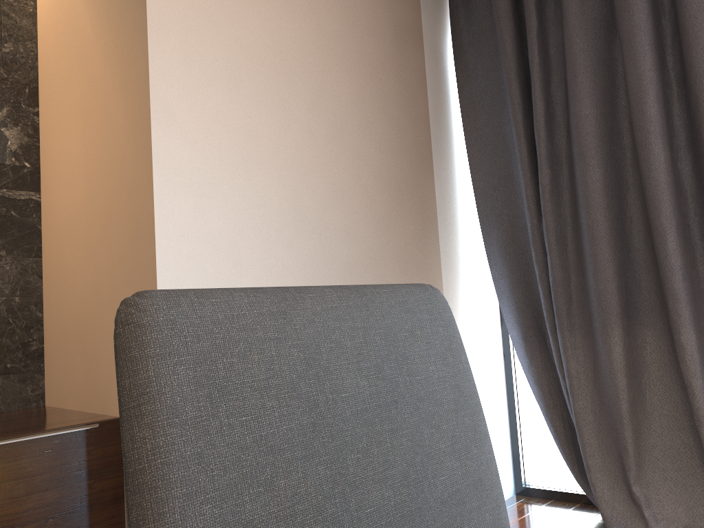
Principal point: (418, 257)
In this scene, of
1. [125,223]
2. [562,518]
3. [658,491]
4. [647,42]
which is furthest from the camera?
[562,518]

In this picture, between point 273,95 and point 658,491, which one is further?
point 658,491

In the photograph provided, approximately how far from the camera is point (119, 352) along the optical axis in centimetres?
43

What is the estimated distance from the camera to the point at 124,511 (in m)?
1.77

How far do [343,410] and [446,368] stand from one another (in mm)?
150

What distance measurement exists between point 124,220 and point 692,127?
2.05 m

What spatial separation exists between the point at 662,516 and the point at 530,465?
2.98ft

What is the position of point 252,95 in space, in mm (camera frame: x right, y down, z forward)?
(-542, -532, 1978)

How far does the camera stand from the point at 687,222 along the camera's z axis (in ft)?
7.72

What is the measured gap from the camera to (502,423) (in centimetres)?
297

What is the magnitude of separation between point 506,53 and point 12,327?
7.56ft

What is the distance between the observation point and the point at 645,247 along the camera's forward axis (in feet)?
7.96

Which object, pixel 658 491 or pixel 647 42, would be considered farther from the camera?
pixel 647 42

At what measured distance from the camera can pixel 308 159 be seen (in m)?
2.14

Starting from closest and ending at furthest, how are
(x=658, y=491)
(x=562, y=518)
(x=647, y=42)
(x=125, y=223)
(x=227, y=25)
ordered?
(x=125, y=223) < (x=227, y=25) < (x=658, y=491) < (x=647, y=42) < (x=562, y=518)

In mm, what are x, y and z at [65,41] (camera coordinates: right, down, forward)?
(-1263, -775, 2167)

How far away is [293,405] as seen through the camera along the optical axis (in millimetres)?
488

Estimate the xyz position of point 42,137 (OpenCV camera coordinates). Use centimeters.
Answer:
(-144, -46, 232)

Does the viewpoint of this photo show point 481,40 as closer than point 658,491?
No

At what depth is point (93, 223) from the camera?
1961mm

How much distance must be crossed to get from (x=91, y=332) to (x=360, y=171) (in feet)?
3.57

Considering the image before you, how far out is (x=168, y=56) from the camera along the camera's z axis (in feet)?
5.75

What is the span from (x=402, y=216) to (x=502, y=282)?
25.5 inches
